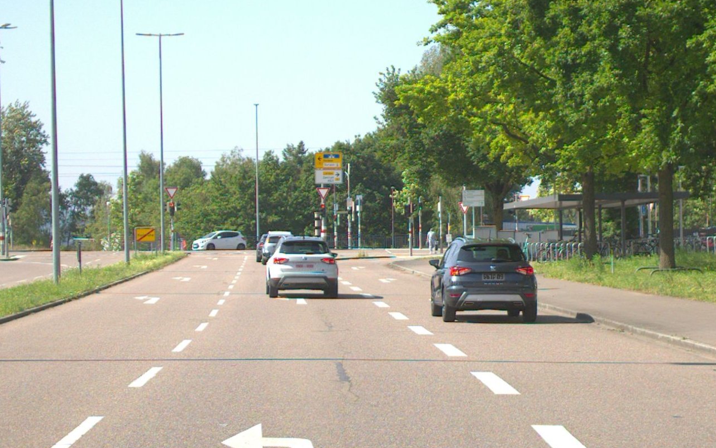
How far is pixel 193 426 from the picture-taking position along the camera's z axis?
1469 centimetres

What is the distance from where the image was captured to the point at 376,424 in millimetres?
14959

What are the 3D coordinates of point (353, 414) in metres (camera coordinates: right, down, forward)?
(-0.04, 1.56, 15.73)

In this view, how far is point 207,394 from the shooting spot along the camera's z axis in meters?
17.6

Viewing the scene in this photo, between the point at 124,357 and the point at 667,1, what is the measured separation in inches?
857

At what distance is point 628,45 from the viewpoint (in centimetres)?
4198

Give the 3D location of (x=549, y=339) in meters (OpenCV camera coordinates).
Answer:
(2.80, 1.67, 27.85)

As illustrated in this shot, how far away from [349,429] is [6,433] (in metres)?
2.56

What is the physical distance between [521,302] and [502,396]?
1650cm

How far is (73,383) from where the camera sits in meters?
18.9

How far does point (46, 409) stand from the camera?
53.2 ft

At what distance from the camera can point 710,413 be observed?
16.4 m

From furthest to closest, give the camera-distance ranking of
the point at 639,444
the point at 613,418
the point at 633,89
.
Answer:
the point at 633,89 → the point at 613,418 → the point at 639,444

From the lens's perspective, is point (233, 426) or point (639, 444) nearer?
point (639, 444)

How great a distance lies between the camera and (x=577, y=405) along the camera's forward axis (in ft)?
55.2

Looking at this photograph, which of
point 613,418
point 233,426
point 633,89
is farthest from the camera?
point 633,89

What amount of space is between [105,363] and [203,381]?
302cm

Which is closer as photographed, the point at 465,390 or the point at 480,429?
the point at 480,429

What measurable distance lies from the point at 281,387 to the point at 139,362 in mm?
3811

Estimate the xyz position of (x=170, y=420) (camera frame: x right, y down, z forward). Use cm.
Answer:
(-150, 156, 1531)

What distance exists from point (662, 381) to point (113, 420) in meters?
7.01

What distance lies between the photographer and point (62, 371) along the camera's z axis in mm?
20568

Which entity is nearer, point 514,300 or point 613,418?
point 613,418
